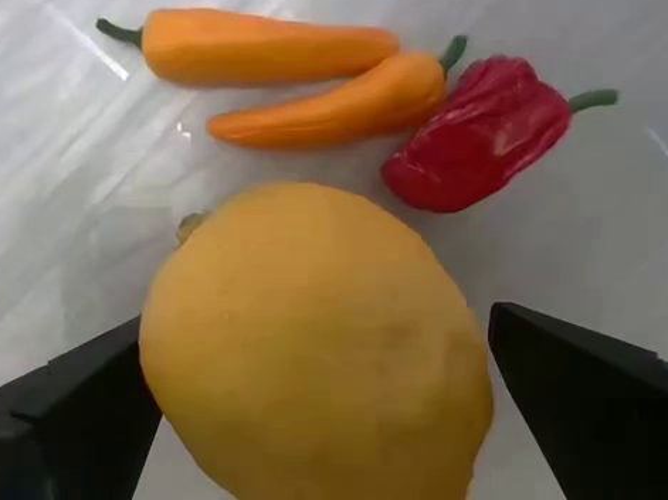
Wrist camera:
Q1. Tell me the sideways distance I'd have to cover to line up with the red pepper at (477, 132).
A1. 2.7 cm to the right, more or less.

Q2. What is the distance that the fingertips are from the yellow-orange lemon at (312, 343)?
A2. approx 4.2 cm

